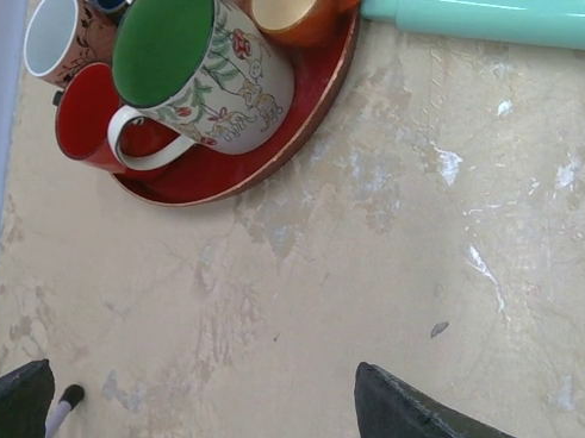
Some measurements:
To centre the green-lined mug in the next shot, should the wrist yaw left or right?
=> left
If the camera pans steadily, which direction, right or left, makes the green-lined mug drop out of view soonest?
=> right
